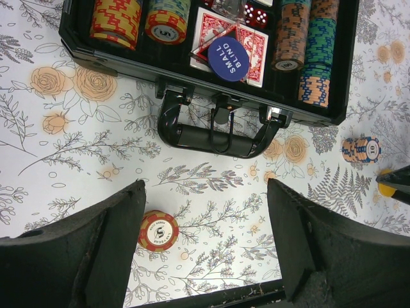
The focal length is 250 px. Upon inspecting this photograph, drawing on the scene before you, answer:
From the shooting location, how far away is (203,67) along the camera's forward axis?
10.37 inches

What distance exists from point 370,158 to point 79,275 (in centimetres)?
39.9

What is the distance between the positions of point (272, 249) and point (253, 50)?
0.255 meters

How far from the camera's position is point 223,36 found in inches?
10.17

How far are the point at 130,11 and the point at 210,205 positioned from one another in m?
0.214

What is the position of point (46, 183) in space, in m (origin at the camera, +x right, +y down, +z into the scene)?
(-0.151, 0.026, 0.232)

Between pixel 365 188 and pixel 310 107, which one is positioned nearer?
pixel 310 107

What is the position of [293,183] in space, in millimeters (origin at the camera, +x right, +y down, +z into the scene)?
(118, 40, 349)

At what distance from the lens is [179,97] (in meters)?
0.240

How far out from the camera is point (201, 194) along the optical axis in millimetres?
295

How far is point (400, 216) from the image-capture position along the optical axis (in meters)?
0.448

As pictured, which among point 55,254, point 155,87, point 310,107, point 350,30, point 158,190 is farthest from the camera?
point 350,30

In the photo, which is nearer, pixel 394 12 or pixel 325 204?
pixel 325 204

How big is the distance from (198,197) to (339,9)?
0.307 m

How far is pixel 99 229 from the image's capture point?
0.284ft

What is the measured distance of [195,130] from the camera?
0.875 feet

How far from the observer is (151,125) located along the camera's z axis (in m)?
0.270

